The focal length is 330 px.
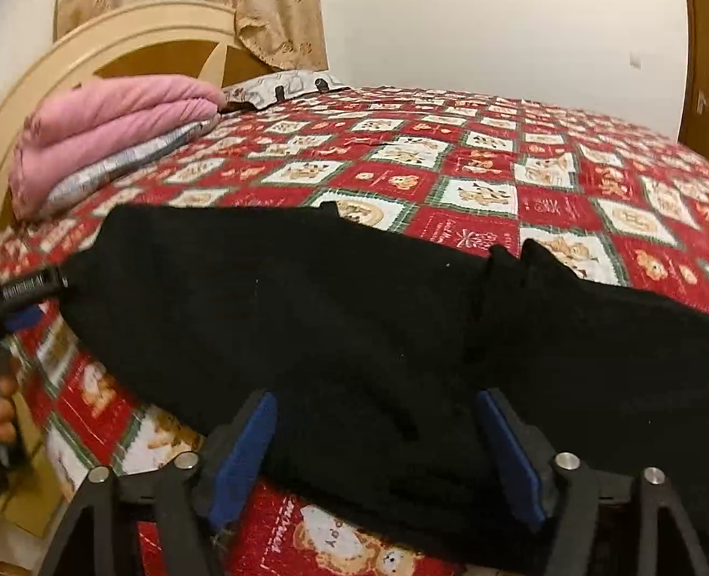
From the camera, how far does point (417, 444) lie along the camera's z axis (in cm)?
11.1

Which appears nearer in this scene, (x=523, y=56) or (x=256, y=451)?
(x=256, y=451)

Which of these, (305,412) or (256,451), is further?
(305,412)

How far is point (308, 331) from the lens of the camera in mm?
157

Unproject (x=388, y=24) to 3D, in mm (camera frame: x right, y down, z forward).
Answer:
(182, -1656, 1579)

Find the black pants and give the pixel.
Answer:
[370, 333]

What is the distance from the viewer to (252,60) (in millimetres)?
1209

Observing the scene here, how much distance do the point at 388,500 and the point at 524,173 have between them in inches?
15.04

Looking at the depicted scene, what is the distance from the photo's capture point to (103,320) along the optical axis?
184mm

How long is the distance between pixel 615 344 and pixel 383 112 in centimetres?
65.4

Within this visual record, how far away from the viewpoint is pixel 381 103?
790 mm

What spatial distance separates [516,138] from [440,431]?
557 millimetres

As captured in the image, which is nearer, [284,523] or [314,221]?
[284,523]

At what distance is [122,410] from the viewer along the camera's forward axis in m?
0.146

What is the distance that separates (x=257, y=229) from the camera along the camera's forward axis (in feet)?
0.706

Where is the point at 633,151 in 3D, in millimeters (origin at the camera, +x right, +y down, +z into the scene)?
(613, -319, 496)

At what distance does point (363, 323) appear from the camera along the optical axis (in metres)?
0.157

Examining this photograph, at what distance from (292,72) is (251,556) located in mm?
1398
